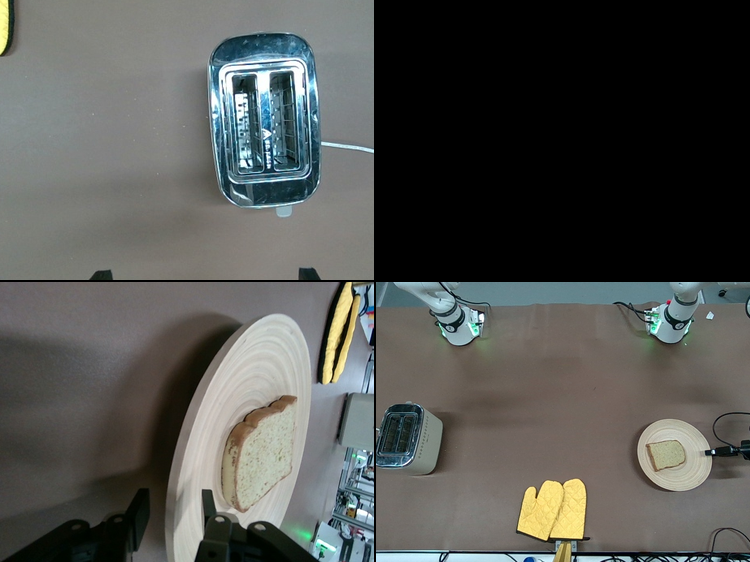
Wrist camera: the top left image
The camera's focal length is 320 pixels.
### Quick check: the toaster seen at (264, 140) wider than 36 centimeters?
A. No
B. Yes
A. No

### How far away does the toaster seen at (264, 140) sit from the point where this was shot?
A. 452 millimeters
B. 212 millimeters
A. 452 millimeters

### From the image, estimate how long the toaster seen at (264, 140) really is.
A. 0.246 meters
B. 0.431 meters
A. 0.246 meters

